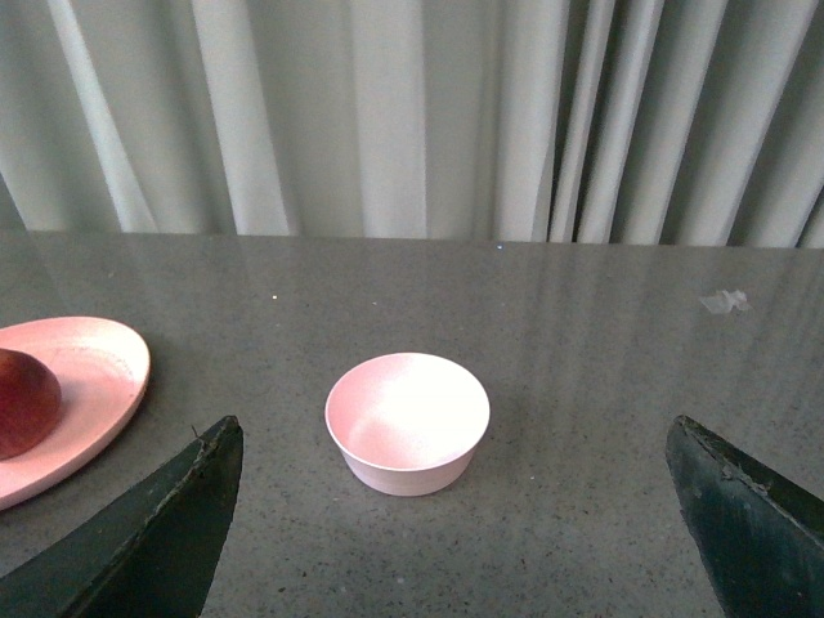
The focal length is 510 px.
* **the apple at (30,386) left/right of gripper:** Left
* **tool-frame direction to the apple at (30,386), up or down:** Down
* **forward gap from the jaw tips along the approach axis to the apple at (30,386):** 8.6 in
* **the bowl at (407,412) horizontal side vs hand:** Left
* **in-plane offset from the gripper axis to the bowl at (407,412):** 0.5 in to the left / 7.6 in down
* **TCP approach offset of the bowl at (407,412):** 9.0 in
